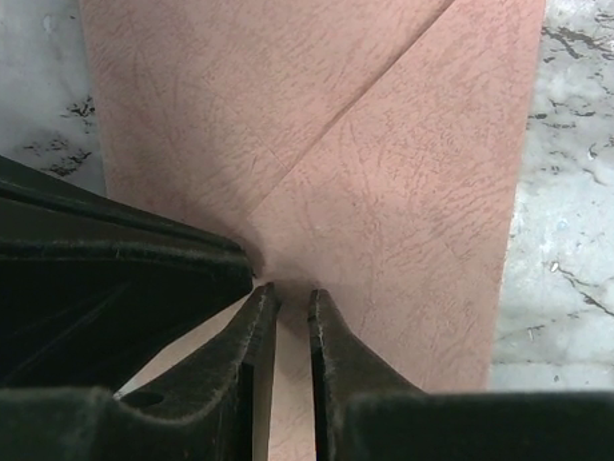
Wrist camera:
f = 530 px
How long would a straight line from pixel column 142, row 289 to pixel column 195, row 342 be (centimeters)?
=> 4.9 centimeters
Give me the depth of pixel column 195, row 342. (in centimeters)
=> 16.2 centimeters
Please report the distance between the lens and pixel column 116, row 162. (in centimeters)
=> 14.4 centimeters
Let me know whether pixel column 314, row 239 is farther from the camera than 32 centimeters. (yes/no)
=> No
